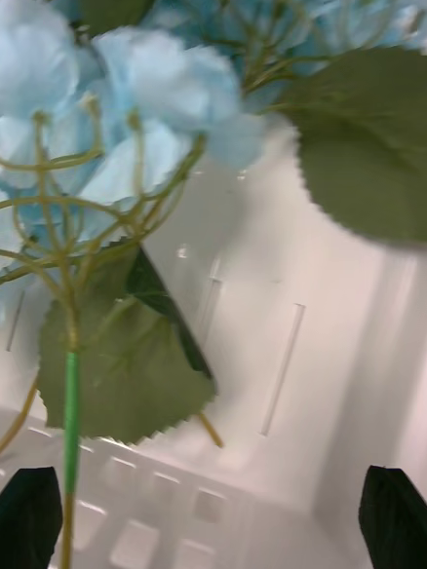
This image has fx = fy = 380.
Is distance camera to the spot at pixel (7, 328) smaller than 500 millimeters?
yes
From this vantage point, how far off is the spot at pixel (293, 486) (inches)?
8.2
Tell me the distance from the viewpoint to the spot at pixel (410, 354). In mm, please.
187
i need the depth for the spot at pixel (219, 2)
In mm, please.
179
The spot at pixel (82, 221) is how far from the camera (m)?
0.142
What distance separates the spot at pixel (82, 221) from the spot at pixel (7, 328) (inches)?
5.0
